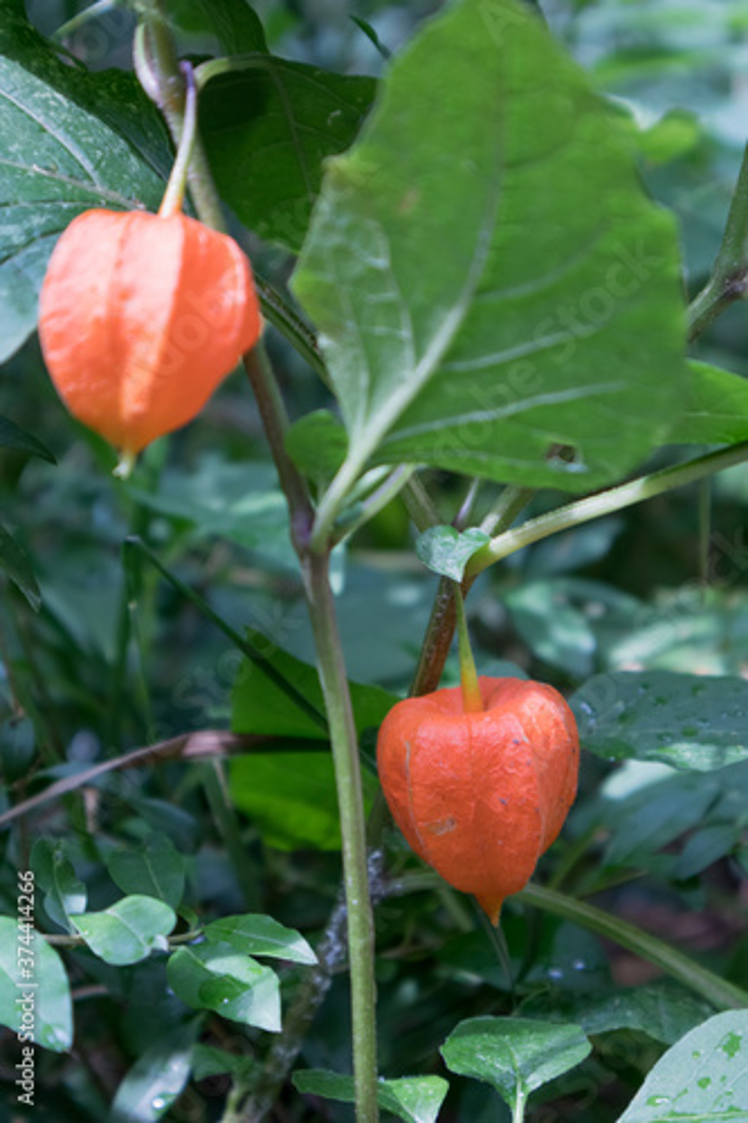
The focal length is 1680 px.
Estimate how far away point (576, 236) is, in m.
0.32
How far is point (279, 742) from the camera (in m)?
0.49
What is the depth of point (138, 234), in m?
0.34
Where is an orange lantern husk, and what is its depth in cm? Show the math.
Position in the image: (144, 322)
Opposite edges: (106, 439), (178, 214)
Span in pixels = √((178 − 106)² + (439 − 214)²) = 236 px
Real span ≈ 4.8 cm
Depth = focal length × real span / span in pixels = 1680 × 4.8 / 236 = 34.2 cm
